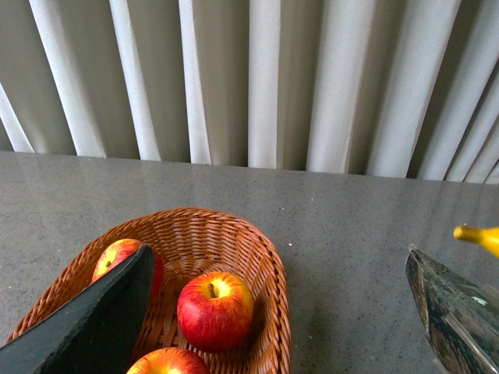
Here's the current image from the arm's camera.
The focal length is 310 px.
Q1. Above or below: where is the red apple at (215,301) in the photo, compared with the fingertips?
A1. below

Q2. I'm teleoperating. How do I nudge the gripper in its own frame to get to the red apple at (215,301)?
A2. 39 mm to the left, 157 mm down, 114 mm forward

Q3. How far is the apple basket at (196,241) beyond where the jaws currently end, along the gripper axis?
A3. 261 mm

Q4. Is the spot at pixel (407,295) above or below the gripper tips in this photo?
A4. below

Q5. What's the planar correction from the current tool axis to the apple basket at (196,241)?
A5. 81 mm to the left, 207 mm down

